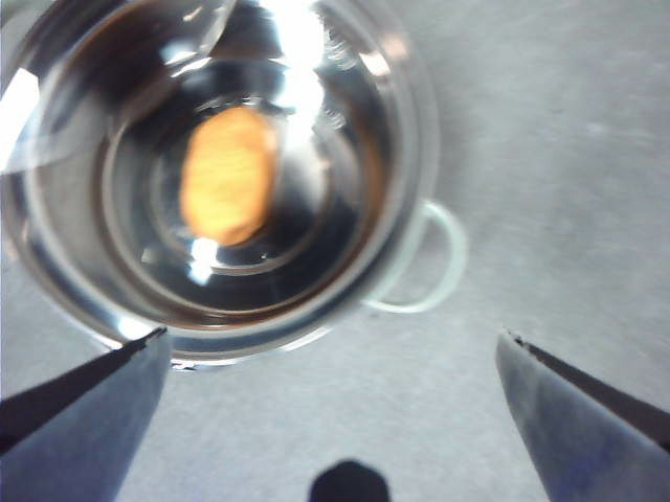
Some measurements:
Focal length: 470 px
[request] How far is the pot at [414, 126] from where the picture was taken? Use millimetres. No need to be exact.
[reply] about 277 millimeters
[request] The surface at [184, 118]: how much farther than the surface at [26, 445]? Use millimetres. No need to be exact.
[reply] about 275 millimeters
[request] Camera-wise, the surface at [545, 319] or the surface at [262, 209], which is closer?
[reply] the surface at [262, 209]
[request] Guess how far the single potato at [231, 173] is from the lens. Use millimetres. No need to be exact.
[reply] about 286 millimeters
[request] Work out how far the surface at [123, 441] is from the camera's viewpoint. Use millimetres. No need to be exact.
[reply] about 102 millimeters
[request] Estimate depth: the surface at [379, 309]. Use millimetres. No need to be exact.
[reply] about 395 millimeters
